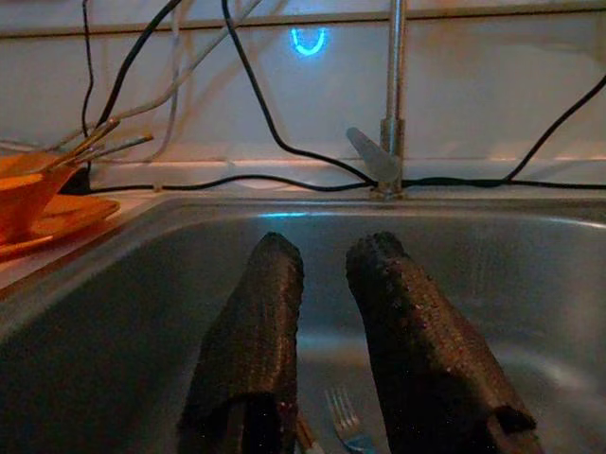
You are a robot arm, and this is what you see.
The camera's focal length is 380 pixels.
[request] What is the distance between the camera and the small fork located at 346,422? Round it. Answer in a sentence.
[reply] In camera coordinates, the small fork located at 346,422 has a depth of 14 inches.
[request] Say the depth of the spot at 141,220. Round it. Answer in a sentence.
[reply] From the viewpoint of this photo, the spot at 141,220 is 15 inches away.
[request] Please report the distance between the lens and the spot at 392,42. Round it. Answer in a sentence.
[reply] The image puts the spot at 392,42 at a depth of 16 inches.
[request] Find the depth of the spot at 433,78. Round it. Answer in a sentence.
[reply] As far as I can tell, the spot at 433,78 is 18 inches from the camera.
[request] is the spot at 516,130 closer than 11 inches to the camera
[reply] no
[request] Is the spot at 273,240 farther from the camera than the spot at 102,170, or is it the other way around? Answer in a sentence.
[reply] Comparing how far the spot at 273,240 and the spot at 102,170 are from the camera, the farther is the spot at 102,170.
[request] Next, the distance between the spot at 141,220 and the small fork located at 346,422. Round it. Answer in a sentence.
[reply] The direct distance between the spot at 141,220 and the small fork located at 346,422 works out to 11 inches.
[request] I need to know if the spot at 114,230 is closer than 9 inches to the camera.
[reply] no
